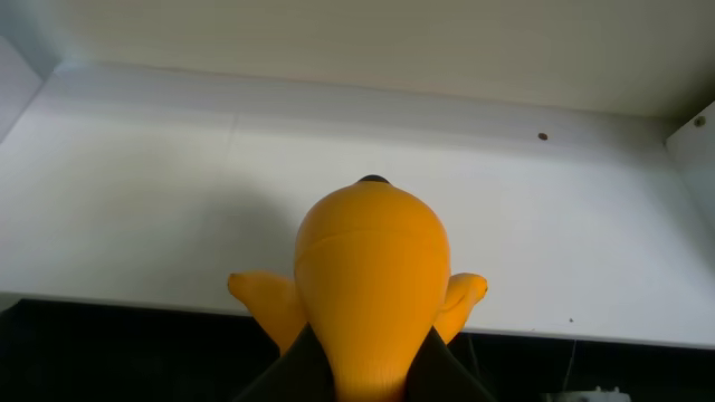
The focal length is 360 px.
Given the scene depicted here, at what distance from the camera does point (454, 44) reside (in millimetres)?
271

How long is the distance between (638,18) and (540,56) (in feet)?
0.201

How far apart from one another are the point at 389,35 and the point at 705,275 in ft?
0.896

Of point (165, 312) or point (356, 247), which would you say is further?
point (165, 312)

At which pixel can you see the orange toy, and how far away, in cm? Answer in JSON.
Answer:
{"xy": [372, 279], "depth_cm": 7.7}

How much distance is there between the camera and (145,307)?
0.212 m

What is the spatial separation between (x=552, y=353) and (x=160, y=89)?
1.129 feet

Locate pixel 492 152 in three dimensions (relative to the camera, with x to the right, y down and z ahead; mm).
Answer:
(112, -39, 285)

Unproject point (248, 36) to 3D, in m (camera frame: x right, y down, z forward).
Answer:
(-0.078, -0.127, 0.277)

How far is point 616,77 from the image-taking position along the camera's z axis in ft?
0.939

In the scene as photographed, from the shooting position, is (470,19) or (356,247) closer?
(356,247)

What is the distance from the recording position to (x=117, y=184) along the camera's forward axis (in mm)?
249

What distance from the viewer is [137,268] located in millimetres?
219

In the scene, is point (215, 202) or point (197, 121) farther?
point (197, 121)

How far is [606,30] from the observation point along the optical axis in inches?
10.01

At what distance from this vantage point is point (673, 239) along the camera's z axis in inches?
10.03

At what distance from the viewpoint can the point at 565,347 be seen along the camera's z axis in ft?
0.718

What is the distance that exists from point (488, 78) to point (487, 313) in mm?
187
